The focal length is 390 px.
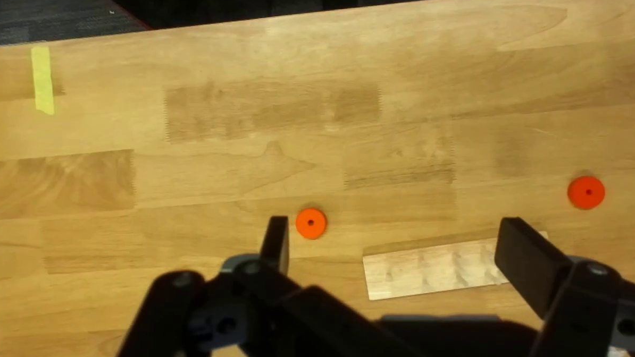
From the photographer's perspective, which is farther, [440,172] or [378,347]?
[440,172]

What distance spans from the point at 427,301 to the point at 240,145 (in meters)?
0.30

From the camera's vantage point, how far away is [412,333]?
9.0 centimetres

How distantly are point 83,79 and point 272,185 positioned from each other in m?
0.28

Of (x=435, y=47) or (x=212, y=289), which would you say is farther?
(x=435, y=47)

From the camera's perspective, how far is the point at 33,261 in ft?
1.67

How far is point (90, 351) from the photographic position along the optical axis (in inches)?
19.75

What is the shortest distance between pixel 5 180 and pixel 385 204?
0.49m

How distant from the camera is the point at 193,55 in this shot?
0.49 metres

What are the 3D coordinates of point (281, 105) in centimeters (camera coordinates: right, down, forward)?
(-4.5, -9.0, 48.5)

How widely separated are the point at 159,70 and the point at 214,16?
0.85m

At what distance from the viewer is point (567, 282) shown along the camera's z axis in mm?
103

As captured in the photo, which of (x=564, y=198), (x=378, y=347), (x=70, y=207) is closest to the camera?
(x=378, y=347)

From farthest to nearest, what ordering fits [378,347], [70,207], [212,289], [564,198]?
[70,207] > [564,198] > [212,289] > [378,347]

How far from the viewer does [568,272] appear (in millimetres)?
115

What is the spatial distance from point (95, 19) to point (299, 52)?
1173mm

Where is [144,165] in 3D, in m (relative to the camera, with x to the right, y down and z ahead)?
(-0.220, -0.016, 0.498)

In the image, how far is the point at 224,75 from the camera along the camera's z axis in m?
0.49

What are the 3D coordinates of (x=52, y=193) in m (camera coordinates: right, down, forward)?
(-0.343, 0.020, 0.507)

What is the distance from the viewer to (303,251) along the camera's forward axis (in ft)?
1.58

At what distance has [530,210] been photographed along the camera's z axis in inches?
18.14

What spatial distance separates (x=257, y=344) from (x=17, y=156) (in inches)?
21.79
